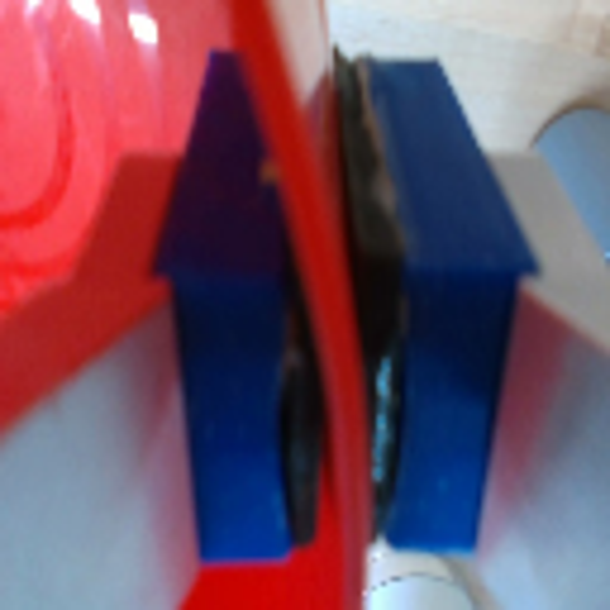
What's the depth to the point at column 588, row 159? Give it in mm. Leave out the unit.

359

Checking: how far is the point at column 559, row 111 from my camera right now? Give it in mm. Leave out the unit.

384

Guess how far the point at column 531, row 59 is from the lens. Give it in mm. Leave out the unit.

367

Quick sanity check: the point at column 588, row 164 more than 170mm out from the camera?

yes

